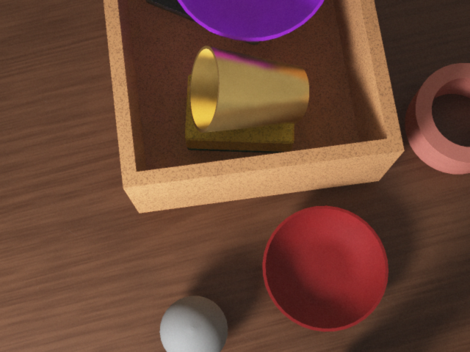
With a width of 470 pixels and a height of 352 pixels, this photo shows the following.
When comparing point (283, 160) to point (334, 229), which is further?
point (334, 229)

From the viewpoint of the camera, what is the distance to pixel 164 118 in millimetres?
802

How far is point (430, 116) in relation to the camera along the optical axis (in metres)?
0.757

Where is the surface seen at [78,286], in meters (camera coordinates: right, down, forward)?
(-0.163, 0.115, 0.761)

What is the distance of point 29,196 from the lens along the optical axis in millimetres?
784

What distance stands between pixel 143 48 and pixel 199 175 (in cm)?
22.3

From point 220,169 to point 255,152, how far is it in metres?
0.130

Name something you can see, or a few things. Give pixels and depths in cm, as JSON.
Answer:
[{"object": "ball", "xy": [194, 326], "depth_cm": 68.6}]

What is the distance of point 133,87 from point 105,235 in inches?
6.27

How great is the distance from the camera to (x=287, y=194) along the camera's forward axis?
786mm

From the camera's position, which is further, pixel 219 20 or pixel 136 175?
pixel 219 20

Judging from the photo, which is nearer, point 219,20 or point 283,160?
point 283,160

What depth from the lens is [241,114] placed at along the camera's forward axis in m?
0.684

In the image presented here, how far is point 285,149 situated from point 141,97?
0.559 ft

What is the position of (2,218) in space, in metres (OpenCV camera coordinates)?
(-0.247, 0.045, 0.778)

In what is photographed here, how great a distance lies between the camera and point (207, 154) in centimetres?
79.3

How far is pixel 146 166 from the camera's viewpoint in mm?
789

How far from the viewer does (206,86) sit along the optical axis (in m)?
0.739
